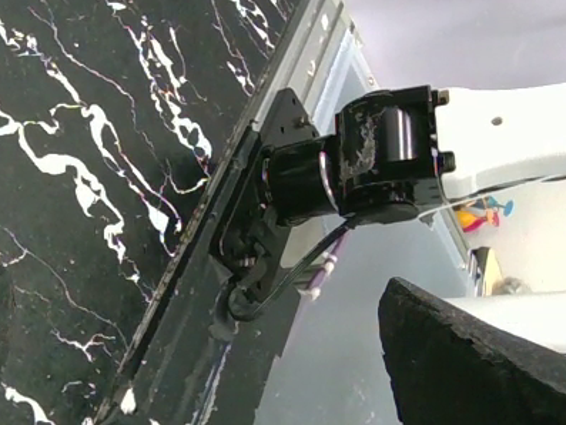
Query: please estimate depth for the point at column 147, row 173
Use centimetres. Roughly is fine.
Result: About 40 centimetres from the camera.
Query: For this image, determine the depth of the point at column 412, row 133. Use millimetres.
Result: 442 millimetres, roughly.
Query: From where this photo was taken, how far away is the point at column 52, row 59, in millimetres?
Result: That's 342 millimetres.
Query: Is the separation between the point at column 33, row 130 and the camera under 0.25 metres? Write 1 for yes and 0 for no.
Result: 0
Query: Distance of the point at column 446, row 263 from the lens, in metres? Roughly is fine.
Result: 0.90 metres, roughly.
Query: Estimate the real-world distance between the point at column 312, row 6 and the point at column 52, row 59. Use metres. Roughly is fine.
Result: Straight line: 0.37 metres.
